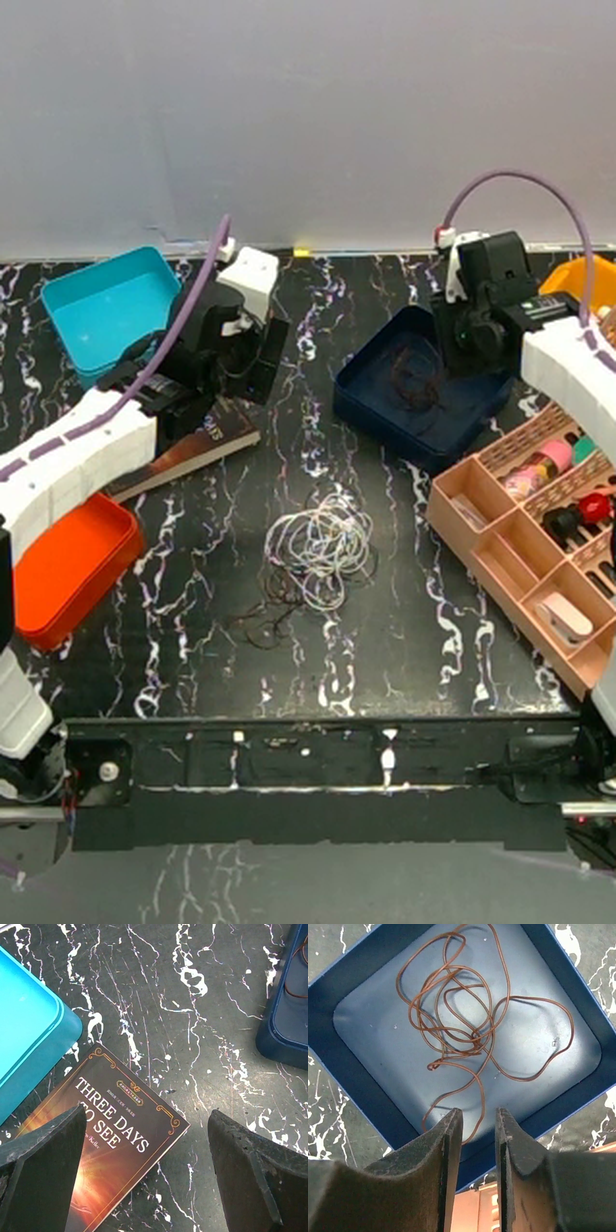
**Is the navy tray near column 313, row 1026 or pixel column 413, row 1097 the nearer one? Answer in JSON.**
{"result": "navy tray near column 313, row 1026"}

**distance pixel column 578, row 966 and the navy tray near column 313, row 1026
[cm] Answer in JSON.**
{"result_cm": 22.1}

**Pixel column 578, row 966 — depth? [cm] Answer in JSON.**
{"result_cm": 23.3}

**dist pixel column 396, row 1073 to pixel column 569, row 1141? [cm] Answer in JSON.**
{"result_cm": 17.5}

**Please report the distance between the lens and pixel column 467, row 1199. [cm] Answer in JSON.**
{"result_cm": 26.5}

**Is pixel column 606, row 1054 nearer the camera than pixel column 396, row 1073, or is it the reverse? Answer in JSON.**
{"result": "pixel column 606, row 1054"}

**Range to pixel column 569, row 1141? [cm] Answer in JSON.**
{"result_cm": 26.0}

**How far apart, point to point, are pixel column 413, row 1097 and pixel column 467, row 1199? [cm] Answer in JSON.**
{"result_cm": 10.9}

